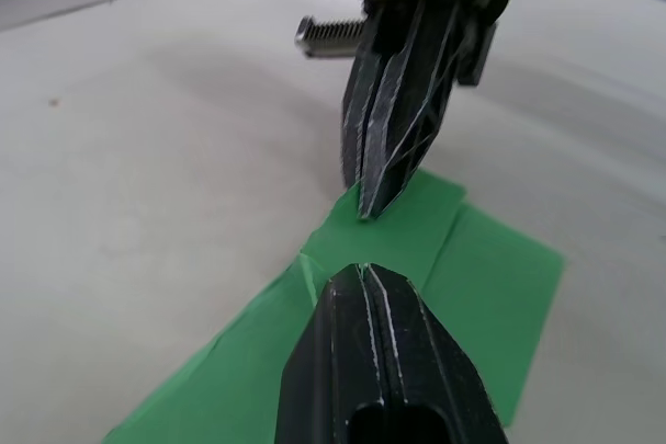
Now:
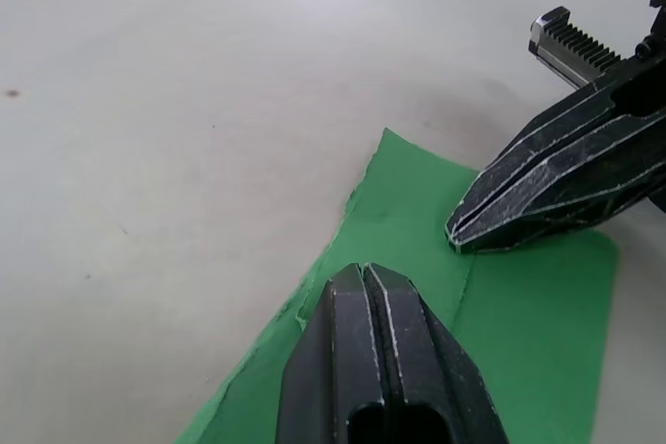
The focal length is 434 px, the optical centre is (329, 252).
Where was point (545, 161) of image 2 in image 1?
moved
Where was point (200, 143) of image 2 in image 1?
[204, 166]
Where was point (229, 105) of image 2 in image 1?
[233, 135]
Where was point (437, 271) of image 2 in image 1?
hidden
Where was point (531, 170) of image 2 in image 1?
moved
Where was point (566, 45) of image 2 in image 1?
moved
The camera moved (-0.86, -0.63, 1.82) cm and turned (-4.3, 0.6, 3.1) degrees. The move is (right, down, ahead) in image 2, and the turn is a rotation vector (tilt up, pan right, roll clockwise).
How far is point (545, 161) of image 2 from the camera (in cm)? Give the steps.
Match in image 1: it moved, so can't triangulate
Depth: about 11.2 cm
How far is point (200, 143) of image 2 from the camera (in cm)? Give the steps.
Match in image 1: (204, 166)
Lens distortion: small
With the camera's turn undone = (204, 166) rotated by (4.3, -0.6, -3.1) degrees = (191, 138)
Disparity in x = 191 - 200 = -9 px, too small to triangulate
Depth: about 15.2 cm
